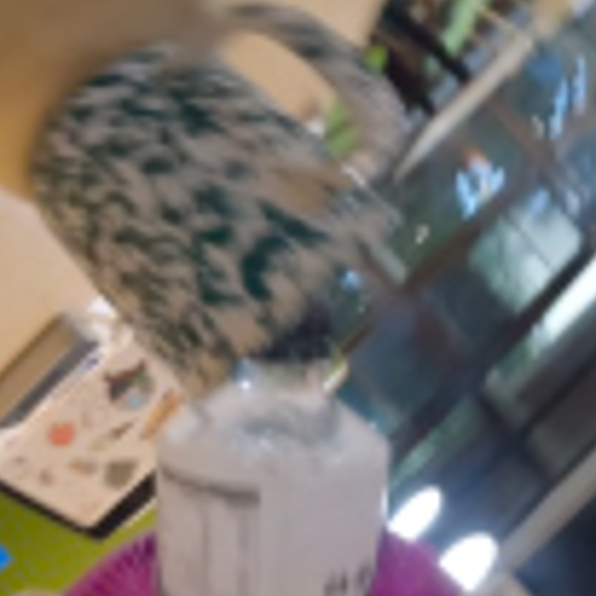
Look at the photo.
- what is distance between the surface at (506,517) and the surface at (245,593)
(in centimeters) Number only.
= 343
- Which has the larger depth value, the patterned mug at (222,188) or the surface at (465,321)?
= surface at (465,321)
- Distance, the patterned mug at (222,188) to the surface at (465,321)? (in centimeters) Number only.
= 296
